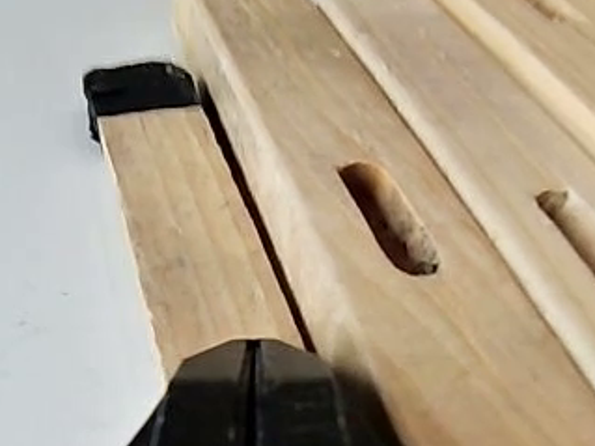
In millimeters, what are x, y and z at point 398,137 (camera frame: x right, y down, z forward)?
(20, -17, 124)

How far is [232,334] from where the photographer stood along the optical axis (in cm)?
9.6

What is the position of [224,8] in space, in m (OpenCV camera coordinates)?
(-0.020, -0.055, 0.158)

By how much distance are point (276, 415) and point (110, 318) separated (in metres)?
0.049

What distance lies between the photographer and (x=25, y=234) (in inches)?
4.72

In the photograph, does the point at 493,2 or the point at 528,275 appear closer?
the point at 528,275

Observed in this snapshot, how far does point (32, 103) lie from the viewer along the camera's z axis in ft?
0.498

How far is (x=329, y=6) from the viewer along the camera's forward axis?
0.169 metres

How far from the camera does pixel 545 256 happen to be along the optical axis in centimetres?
10.5

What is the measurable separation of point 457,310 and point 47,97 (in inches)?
4.79

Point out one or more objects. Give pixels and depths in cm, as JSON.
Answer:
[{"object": "thin crossbar", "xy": [189, 234], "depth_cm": 11.2}]

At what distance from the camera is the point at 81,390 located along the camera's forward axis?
9.5 centimetres

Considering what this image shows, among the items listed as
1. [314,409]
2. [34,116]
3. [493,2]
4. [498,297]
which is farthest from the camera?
[493,2]

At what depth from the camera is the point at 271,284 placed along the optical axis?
0.345 ft

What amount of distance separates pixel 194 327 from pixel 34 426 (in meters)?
0.032

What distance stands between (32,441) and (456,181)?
92 mm

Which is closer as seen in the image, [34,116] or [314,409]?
[314,409]

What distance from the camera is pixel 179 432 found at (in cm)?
6.7
